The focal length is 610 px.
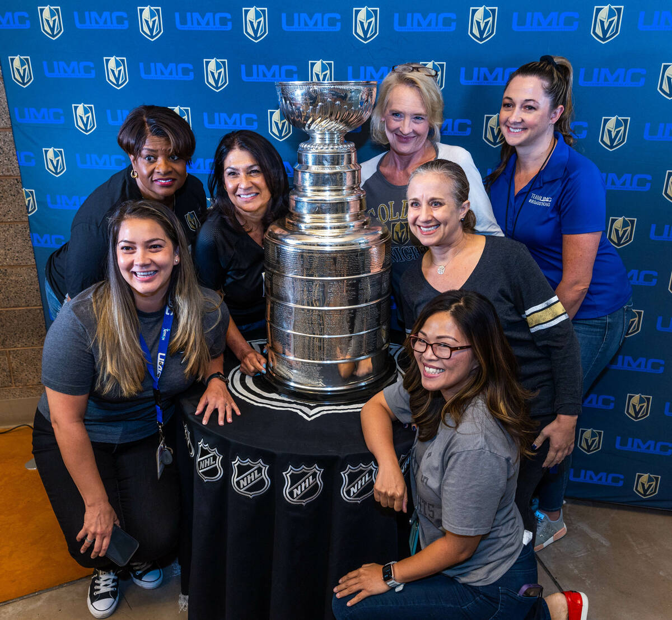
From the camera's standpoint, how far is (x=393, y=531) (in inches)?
65.1

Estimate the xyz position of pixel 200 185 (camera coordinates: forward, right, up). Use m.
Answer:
(2.45, -0.55, 0.51)

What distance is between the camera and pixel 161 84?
8.34 feet

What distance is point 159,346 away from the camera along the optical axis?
1.79 m

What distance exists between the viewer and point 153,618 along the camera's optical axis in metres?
2.08

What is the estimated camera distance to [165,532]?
2.04 meters

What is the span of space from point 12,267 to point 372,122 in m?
1.92

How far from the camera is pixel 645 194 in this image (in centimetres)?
235

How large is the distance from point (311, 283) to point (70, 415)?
31.7 inches

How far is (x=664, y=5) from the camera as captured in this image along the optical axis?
2.13 meters

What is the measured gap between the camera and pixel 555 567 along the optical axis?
2.34m

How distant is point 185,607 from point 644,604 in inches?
64.2

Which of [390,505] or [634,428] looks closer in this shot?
[390,505]

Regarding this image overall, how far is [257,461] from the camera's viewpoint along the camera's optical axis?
1580 millimetres

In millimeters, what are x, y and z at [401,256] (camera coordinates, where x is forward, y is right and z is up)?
(2176, 234, 193)

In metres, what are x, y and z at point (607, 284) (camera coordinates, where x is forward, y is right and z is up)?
(2.14, 0.96, 0.09)

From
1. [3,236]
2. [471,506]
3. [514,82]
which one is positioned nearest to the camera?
[471,506]

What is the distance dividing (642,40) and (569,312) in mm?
1034

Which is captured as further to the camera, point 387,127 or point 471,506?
point 387,127

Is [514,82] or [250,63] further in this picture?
[250,63]

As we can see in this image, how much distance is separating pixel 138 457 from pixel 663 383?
2.12 meters

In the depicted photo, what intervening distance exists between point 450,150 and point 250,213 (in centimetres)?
76

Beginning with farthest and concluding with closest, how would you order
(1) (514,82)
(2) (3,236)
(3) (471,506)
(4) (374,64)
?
(2) (3,236), (4) (374,64), (1) (514,82), (3) (471,506)
